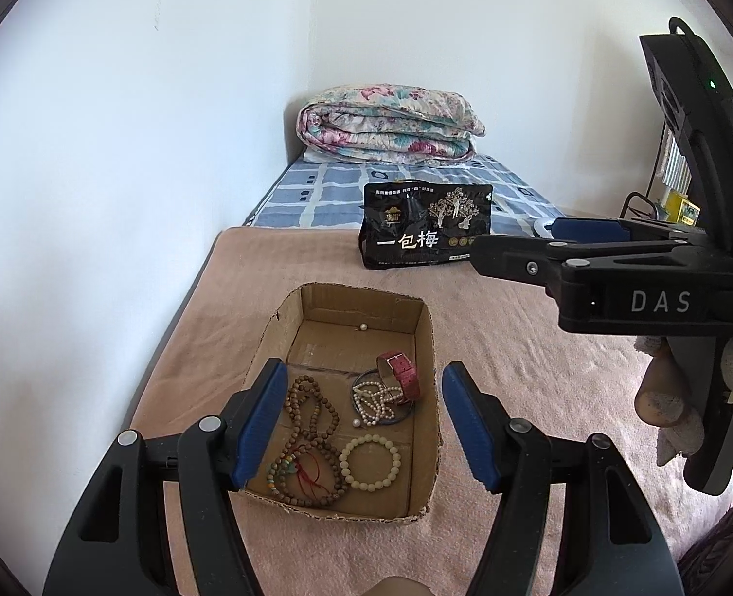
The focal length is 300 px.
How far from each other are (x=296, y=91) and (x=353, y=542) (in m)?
1.42

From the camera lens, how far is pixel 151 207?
32.9 cm

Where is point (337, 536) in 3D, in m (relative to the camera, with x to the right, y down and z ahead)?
(-0.025, 0.214, 0.205)

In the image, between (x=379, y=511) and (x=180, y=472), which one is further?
(x=379, y=511)

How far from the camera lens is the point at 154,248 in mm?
348

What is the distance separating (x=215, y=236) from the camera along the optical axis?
0.54 metres

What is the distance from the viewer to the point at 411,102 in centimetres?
92.8

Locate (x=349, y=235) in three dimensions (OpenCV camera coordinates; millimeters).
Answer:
(-34, -124, 590)

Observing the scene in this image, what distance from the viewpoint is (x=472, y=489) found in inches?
9.46

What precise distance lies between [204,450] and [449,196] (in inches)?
19.33

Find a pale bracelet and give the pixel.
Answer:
(370, 462)

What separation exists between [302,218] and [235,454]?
2.208 ft

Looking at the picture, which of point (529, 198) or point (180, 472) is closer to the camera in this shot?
point (180, 472)

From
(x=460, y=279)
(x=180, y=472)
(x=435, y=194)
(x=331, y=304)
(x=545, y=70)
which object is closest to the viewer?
(x=180, y=472)

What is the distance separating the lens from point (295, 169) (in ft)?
3.38

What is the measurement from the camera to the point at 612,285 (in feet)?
0.20

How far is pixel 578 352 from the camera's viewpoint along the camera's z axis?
37.5cm

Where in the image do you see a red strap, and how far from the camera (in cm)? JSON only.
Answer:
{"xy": [401, 373], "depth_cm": 28.3}

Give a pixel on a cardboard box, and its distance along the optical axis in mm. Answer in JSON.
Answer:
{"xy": [427, 332], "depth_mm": 331}

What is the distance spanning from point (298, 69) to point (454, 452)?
1430mm
